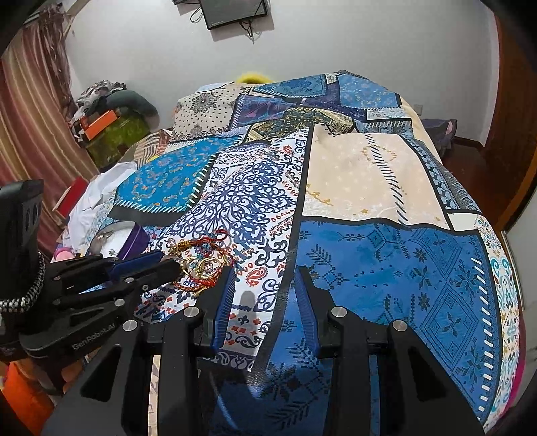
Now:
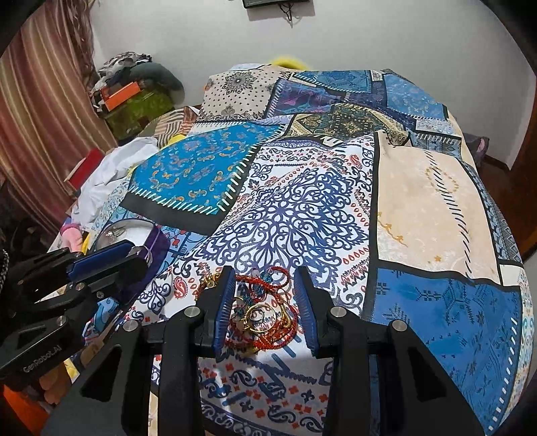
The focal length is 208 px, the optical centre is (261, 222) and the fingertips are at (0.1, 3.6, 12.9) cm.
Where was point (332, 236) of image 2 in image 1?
[265, 206]
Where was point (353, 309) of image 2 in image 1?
[280, 253]
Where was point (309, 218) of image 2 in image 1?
[245, 195]
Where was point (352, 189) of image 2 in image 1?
[283, 171]
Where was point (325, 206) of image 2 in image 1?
[259, 185]
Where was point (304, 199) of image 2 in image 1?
[242, 182]
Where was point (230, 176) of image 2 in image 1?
[195, 181]
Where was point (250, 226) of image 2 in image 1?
[202, 207]
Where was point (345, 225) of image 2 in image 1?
[276, 197]
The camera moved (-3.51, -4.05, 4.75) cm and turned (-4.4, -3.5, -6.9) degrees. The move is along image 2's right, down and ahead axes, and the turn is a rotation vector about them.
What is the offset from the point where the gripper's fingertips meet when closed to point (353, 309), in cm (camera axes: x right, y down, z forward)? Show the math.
Match in image 1: (280, 253)
Lens distortion: too large to triangulate
Depth by eye ≈ 11.2 cm
Right of the camera ≈ 5.7 cm
Down from the camera ≈ 5.4 cm
Offset = (right, down, depth) - fingertips = (5.7, 5.4, 11.2) - (0.1, 3.6, 12.9) = (5.6, 1.8, -1.7) cm
Would closing now pinch that exact spot? no
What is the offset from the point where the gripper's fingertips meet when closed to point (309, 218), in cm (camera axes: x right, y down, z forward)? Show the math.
Match in image 1: (245, 195)
Lens distortion: small
Corrected for the turn = (245, 195) rotated by (4.4, 3.5, 6.9) degrees = (262, 178)
Parallax in x = 262 - 309 = -47 px
Pixels from centre = 262 - 261 = 1 px
Depth = (focal length · move right - pixels from centre · move ahead) / parallax = (208 · (-3.51) - 1 · 4.75) / (-47) = (-730.08 - 4.75) / (-47) = -734.83 / (-47) = 15.6 cm
Right of the camera = (x - centre x) · depth / focal length = (309 - 261) · 15.6 / 208 = 3.6 cm
Down from the camera = (y - centre y) · depth / focal length = (218 - 222) · 15.6 / 208 = -0.3 cm
Offset = (right, down, depth) - fingertips = (3.6, -0.3, 15.6) - (0.1, 3.6, 12.9) = (3.5, -3.9, 2.7) cm
Would closing now pinch that exact spot? no
